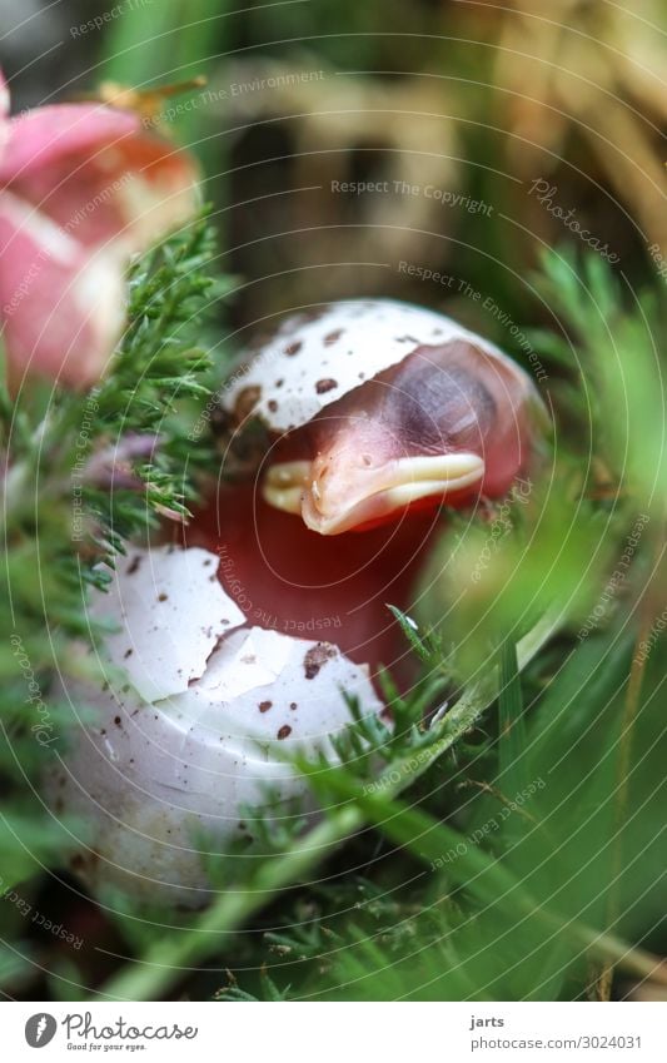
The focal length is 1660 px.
The real-world width of the broken eggshell located at column 192, row 728 is close to 1.3 cm.
The picture puts the broken eggshell located at column 192, row 728 at a depth of 6.2 cm.
